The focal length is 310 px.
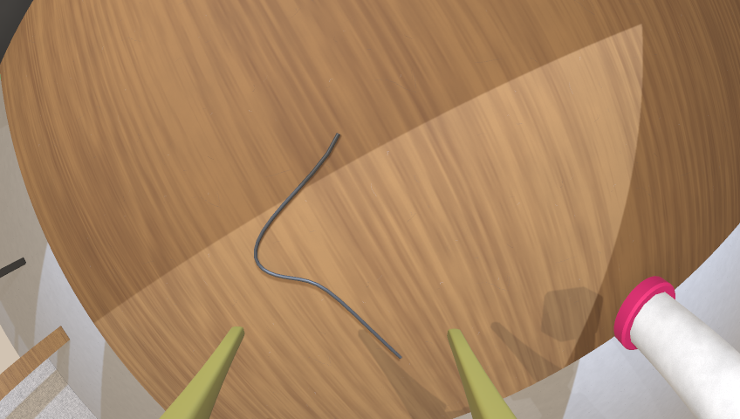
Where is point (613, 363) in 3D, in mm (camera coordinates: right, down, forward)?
(1213, 769, 1094)

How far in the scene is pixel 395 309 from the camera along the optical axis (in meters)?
0.261

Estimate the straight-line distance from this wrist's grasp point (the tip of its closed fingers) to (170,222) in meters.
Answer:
0.213

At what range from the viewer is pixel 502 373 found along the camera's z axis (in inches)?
10.91

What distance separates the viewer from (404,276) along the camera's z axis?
252 mm

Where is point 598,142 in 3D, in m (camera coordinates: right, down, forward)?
(0.194, -0.057, 0.213)

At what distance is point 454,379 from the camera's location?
0.280m

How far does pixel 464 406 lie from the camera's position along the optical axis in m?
0.292

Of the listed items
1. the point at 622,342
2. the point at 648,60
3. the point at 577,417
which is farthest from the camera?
the point at 577,417

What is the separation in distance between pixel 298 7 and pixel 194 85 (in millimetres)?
107

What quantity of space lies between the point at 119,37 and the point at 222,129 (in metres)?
0.170

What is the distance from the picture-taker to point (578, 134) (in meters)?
0.213

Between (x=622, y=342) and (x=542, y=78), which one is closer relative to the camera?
(x=542, y=78)

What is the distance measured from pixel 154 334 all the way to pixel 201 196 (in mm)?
204

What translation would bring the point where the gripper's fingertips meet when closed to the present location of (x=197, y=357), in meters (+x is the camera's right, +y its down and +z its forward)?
(-0.186, 0.110, 0.155)

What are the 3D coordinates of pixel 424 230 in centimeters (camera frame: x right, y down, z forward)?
(4.3, 1.7, 24.1)

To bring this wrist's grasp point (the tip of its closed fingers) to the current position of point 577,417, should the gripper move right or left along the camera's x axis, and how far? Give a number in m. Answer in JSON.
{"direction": "right", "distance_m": 1.172}

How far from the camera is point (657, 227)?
228 mm

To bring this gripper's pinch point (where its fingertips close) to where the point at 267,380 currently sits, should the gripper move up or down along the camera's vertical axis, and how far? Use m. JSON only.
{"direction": "down", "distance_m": 0.126}

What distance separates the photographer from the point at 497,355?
27.1 centimetres

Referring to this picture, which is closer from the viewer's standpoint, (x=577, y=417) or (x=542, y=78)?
(x=542, y=78)

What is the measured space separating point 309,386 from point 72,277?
359mm

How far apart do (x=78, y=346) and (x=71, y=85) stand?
2244mm

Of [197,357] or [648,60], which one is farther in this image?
[197,357]

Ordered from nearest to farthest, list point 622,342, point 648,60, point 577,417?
point 648,60 < point 622,342 < point 577,417

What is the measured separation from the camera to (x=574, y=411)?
3.890 ft

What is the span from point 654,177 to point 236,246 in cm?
40.0
